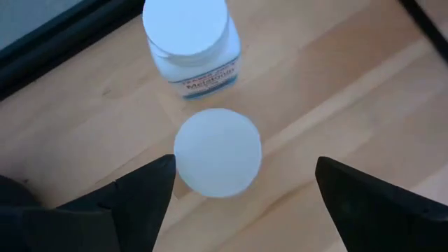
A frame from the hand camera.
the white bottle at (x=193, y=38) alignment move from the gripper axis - 2.5 cm left, then 5.8 cm up
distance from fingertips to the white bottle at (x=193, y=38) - 6.4 cm
